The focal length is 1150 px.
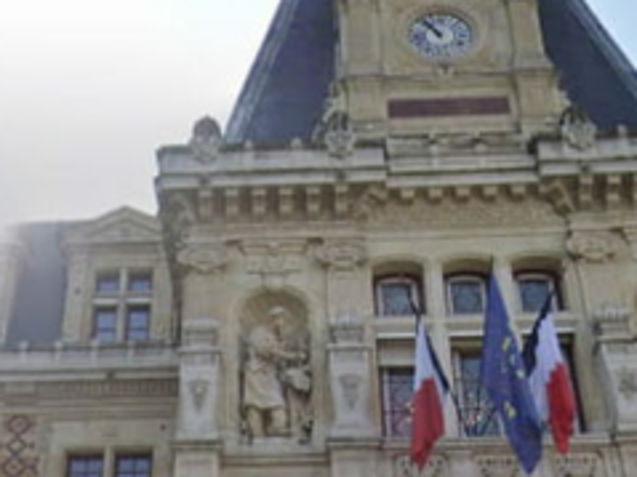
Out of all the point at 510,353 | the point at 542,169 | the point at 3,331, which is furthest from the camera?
the point at 3,331

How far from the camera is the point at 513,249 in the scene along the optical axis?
1665 cm

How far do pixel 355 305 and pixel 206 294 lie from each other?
2.12m

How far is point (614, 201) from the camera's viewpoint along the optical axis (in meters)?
16.7

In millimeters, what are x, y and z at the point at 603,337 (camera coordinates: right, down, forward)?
(3912, 1329, 15180)

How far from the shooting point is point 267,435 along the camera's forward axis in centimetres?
1505

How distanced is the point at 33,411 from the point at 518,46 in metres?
9.88

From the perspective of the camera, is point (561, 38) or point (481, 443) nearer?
point (481, 443)

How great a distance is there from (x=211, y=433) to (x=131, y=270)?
21.1ft

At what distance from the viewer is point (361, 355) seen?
50.5ft

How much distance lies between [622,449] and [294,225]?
587cm

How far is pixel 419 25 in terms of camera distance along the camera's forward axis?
20.3 meters

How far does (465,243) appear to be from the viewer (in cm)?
1681

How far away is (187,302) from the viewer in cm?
1643

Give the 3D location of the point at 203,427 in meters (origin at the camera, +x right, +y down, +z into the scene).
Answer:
(-1.39, 2.42, 14.77)

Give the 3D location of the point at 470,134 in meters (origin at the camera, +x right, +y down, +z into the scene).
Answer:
(2.48, -1.65, 18.25)

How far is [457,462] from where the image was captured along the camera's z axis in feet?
46.6

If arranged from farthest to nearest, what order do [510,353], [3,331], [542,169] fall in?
[3,331] > [542,169] > [510,353]

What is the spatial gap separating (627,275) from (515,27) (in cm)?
566

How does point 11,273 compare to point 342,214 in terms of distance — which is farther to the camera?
point 11,273

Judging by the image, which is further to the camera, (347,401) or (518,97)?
(518,97)

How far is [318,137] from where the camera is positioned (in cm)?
1789

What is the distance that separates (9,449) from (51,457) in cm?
74
